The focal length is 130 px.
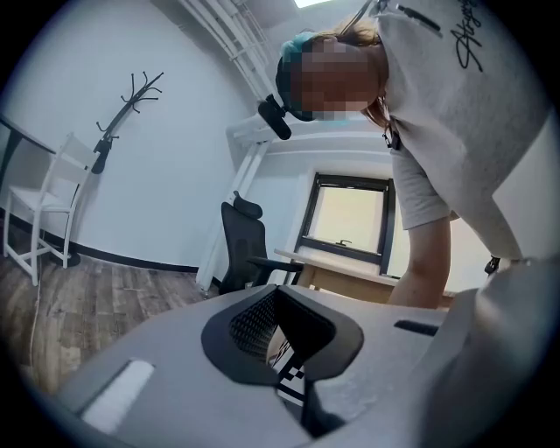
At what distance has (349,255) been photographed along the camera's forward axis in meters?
1.27

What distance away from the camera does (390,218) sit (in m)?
1.13

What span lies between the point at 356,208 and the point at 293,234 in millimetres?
797

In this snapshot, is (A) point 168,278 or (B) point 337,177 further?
(B) point 337,177

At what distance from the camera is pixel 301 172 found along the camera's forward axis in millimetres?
1494

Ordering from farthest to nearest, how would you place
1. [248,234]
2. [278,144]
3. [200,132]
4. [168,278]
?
[278,144], [200,132], [168,278], [248,234]

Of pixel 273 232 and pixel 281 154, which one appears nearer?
pixel 273 232

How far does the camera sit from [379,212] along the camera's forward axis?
50.43 inches

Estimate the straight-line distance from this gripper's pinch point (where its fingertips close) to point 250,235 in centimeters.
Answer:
92.2

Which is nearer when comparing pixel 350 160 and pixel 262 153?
pixel 350 160

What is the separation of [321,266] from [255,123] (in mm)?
1688

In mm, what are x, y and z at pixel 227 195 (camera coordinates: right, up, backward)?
(-608, 301, -1559)

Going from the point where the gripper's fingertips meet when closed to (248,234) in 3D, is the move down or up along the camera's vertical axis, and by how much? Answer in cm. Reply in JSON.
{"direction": "down", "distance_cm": 5.9}

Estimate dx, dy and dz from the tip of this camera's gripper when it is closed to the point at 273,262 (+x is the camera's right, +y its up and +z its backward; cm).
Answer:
(-2.3, -9.7, -35.3)

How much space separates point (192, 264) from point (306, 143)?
7.017 feet

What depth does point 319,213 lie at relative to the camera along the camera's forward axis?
62.93 inches

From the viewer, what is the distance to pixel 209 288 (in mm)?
1357

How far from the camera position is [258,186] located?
67.93 inches

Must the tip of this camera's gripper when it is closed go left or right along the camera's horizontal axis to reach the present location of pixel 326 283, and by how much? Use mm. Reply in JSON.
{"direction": "right", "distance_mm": 149}

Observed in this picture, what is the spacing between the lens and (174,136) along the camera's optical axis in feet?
3.52

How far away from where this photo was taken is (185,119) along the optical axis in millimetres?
1101

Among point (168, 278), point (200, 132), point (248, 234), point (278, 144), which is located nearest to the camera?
point (248, 234)

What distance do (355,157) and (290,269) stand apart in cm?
141.5

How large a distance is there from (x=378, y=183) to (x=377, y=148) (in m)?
0.40

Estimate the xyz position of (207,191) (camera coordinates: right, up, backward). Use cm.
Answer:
(-90.1, 37.4, -158.5)

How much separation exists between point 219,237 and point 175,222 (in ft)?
1.77

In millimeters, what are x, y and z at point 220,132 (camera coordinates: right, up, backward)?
(-778, 1186, -1530)
